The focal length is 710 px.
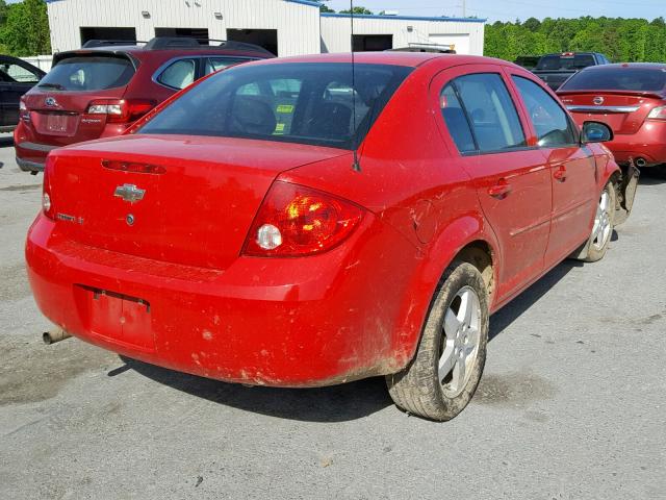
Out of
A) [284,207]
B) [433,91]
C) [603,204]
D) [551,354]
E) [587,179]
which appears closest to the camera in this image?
[284,207]

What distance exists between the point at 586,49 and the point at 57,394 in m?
71.3

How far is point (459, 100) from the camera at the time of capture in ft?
11.4

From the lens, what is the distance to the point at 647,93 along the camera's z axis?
8992 mm

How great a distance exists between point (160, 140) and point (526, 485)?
207cm

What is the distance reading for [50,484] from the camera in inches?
106

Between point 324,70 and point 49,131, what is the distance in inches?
203

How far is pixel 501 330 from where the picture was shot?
433 cm

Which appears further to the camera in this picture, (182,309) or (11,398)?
(11,398)

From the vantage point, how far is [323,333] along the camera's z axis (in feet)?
8.25

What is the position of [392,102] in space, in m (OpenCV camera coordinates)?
(0.26, -0.64, 3.09)

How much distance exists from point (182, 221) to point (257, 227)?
322mm

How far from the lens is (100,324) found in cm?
289

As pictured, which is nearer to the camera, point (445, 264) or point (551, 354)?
point (445, 264)

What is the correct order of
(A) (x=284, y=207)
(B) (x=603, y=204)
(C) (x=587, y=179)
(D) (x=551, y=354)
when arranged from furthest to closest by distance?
(B) (x=603, y=204), (C) (x=587, y=179), (D) (x=551, y=354), (A) (x=284, y=207)

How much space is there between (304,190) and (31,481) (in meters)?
1.52

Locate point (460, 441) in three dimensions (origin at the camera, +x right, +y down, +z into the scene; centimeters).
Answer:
(54, 81, 302)

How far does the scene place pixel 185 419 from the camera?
320 centimetres

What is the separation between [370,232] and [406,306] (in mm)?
379

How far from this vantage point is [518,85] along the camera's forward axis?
420 cm

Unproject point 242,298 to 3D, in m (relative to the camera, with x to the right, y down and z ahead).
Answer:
(-0.32, 0.17, 2.50)

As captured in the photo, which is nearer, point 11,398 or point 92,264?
point 92,264

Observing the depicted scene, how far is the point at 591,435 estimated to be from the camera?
10.1ft
